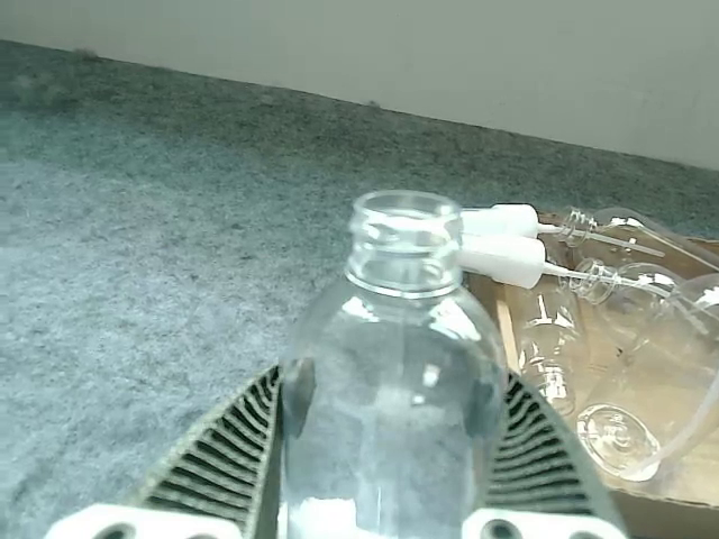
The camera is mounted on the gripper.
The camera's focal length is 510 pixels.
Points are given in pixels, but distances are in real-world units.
**Question:** Between the spot at 301,164 and the spot at 522,234, how far is it? Reply in plain English.
**Answer:** It comes to 18.5cm.

**Question:** From the camera, how far is the spot at 301,164? Reply in plain English.
**Answer:** 36.5cm or so.

**Question:** Depth-wise, the spot at 328,438 or the spot at 647,84: which comes first? Reply in plain English.
**Answer:** the spot at 328,438

**Question:** From the camera's point of view, which is nearer: the spot at 476,435 or the spot at 3,348? Reply in plain English.
**Answer:** Pretty sure it's the spot at 476,435.

**Question:** Compute the depth of the spot at 153,301 in camera coordinates. Reply in plain English.
**Answer:** Its depth is about 25.4cm.

